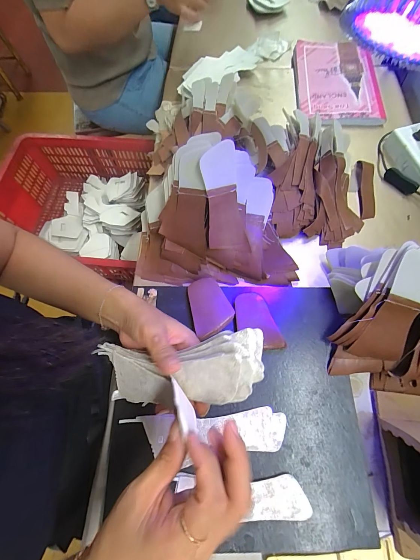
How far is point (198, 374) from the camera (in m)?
0.236
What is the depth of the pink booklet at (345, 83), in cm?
57.1
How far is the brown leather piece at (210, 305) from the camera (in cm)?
38.0
